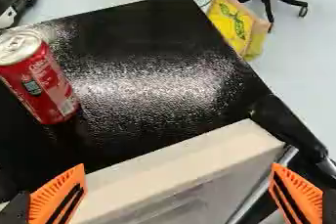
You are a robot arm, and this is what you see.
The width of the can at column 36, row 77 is 5.3 cm.
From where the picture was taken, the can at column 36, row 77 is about 24.0 cm away.
